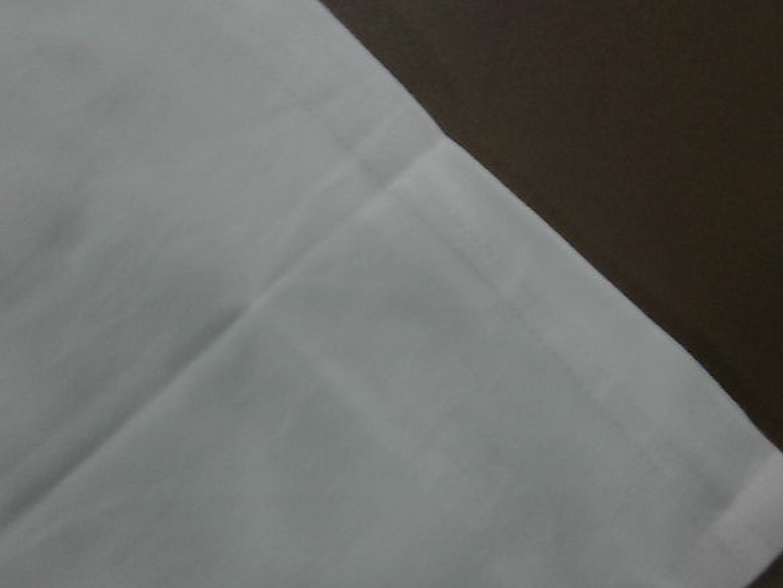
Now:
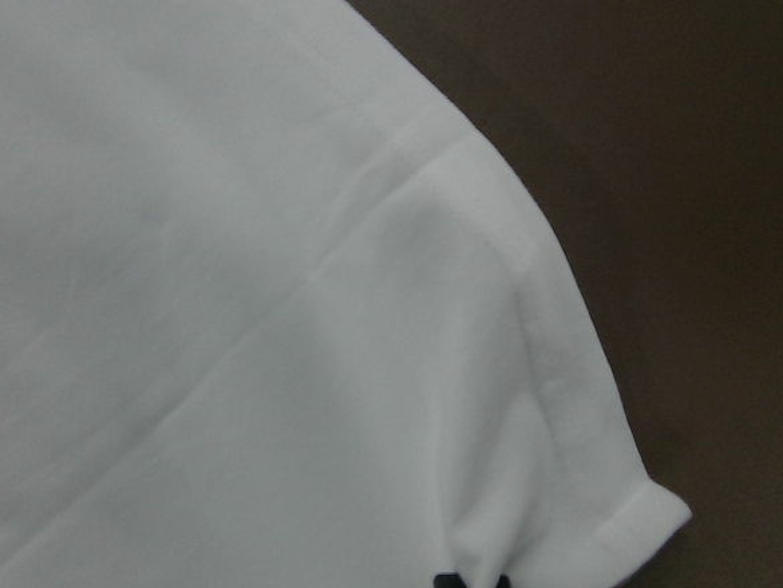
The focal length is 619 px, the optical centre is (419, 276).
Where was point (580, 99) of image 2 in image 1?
[604, 148]
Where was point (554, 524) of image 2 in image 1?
out of view
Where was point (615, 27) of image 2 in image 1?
[645, 69]
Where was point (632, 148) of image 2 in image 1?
[662, 205]
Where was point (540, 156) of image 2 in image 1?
[556, 209]
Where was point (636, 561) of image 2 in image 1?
out of view
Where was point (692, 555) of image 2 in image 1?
out of view
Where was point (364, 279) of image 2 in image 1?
[346, 344]
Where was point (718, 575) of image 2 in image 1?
out of view
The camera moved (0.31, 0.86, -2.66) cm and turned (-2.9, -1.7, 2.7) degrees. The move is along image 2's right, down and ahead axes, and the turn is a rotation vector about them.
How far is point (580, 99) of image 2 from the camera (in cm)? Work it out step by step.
Same point in image 1: (604, 148)
Lens distortion: small
Corrected for the turn = (604, 148) rotated by (2.9, 1.7, -2.7) degrees = (619, 104)
Disparity in x = 619 - 580 = 39 px
Pixels from centre = 619 - 419 = 200 px
Depth = (focal length · move right - pixels from centre · move ahead) / disparity = (619 · 0.31 - 200 · (-2.66)) / 39 = (191.89 - (-532)) / 39 = 723.89 / 39 = 18.6 cm
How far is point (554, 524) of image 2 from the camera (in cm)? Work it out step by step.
Same point in image 1: out of view, so can't triangulate
Depth ≈ 16.1 cm
